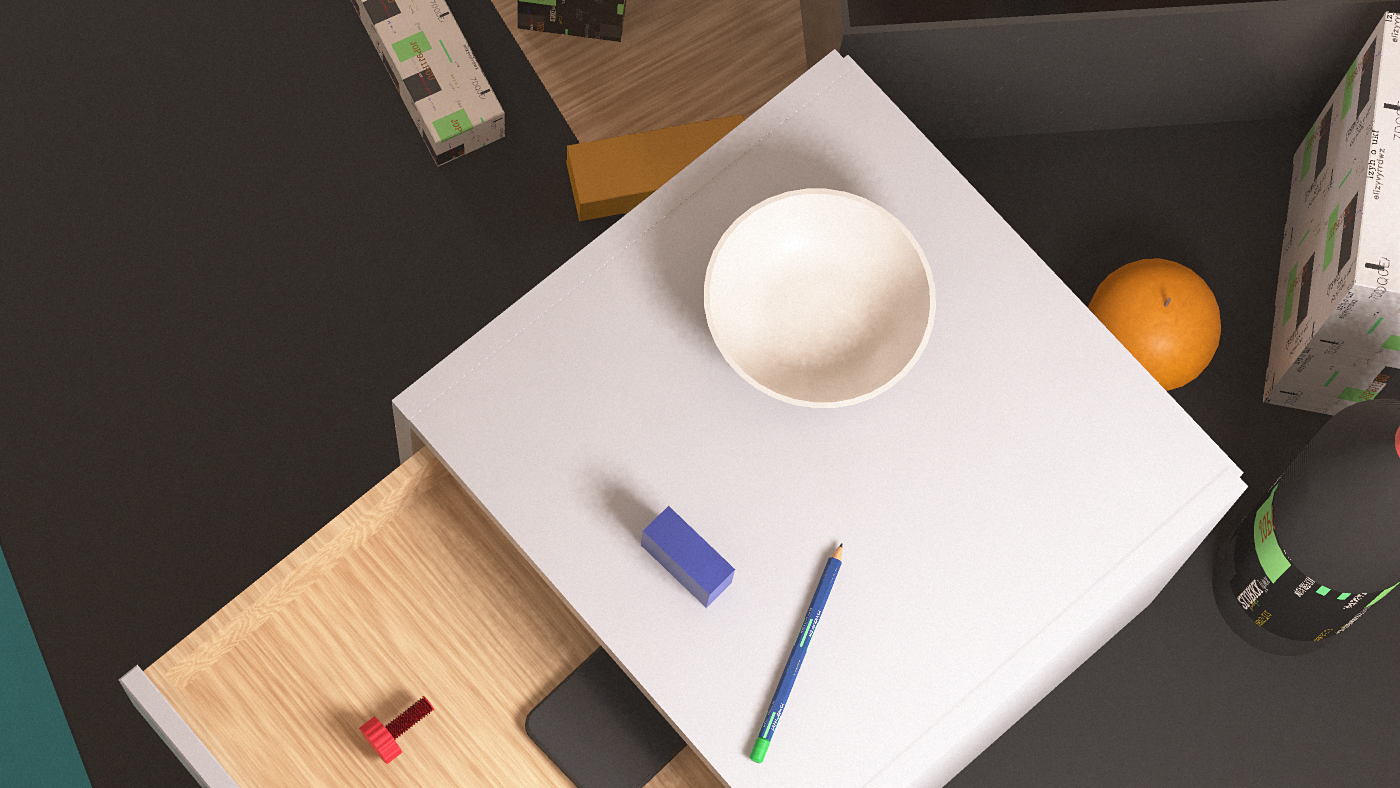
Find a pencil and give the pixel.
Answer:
(796, 657)

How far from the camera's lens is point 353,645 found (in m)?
1.583

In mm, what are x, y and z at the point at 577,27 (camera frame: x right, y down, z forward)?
(-77, -229, 1877)

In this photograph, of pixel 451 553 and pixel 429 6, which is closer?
pixel 451 553

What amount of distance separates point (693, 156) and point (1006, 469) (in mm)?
377

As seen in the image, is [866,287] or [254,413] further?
[254,413]

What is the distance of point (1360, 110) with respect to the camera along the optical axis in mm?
1710

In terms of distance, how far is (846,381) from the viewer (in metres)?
1.550

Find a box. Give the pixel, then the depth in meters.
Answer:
(1343,244), 1.687 meters

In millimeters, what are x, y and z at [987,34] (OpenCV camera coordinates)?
(166, -208, 1734)

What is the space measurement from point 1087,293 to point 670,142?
0.901ft

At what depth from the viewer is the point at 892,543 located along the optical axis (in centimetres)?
153.6

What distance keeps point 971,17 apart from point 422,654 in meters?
0.590

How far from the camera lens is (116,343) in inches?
71.39

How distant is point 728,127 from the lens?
184.4cm

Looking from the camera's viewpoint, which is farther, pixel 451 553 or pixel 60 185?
pixel 60 185

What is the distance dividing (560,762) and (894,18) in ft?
1.914

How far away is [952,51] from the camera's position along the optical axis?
175.3 centimetres

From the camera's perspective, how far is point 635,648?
1.512m
